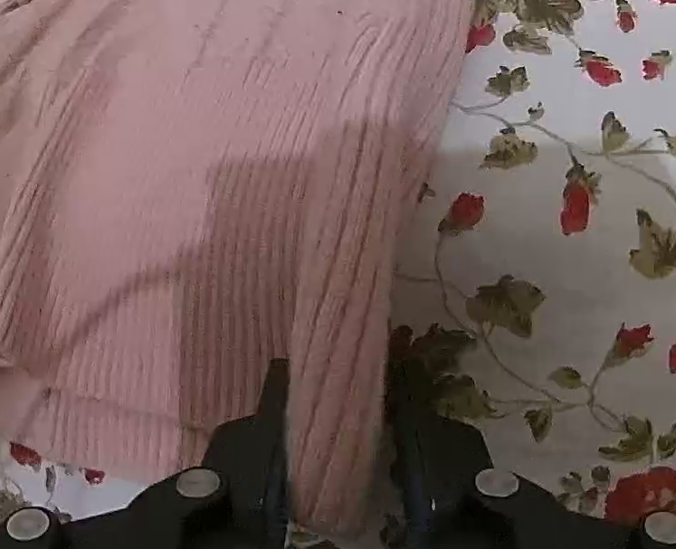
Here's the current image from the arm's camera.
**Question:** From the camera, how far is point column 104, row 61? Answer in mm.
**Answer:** About 174 mm

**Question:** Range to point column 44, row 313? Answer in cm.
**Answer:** About 14.8 cm

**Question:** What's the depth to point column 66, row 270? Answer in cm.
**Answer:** About 14.9 cm

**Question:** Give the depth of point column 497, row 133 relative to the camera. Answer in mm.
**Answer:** About 120 mm

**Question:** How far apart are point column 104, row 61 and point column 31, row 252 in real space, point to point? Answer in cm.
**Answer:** About 7.4 cm

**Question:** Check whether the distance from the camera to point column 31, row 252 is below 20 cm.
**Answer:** Yes

